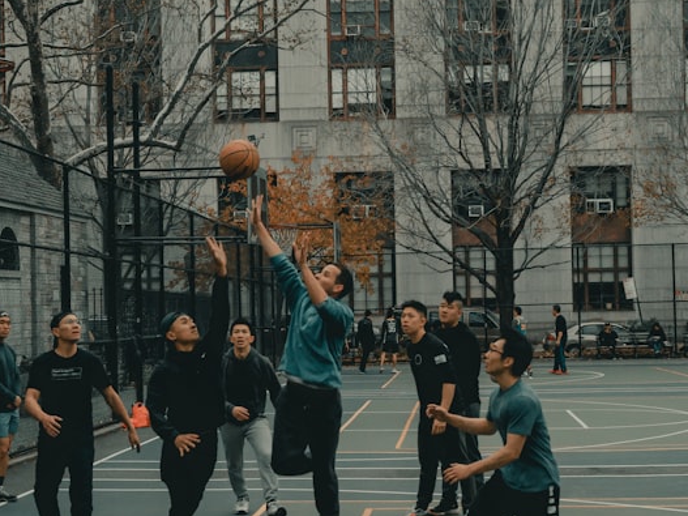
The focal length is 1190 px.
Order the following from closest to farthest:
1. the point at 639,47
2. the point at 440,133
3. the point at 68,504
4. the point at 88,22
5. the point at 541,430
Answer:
the point at 541,430, the point at 68,504, the point at 88,22, the point at 440,133, the point at 639,47

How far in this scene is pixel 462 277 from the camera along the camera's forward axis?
4801 cm

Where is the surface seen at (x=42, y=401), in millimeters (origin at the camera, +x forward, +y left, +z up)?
(8615, 2205, -1050)

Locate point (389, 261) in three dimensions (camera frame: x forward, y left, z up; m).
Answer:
(48.86, -1.86, -0.16)

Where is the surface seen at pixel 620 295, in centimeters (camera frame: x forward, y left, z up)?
(4799, -1104, -151)

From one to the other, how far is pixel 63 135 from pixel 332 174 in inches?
390

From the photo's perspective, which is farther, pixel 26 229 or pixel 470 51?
pixel 470 51

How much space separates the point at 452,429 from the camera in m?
9.79

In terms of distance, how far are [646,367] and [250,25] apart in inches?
855

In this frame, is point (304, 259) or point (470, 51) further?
point (470, 51)

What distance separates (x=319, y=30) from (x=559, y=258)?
12939 mm

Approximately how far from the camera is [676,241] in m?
48.1

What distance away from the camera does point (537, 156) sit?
1722 inches

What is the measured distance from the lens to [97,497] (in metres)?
12.1

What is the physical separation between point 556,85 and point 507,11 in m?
5.99

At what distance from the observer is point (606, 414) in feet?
66.6

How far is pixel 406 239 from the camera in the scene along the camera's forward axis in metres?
46.8

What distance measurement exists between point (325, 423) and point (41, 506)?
2.51m

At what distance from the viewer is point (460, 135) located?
124 ft

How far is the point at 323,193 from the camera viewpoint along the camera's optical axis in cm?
4316

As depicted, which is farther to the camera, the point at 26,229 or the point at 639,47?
the point at 639,47

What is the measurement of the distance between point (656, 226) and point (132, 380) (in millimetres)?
29064

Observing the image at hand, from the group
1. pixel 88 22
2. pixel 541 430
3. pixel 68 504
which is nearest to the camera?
pixel 541 430
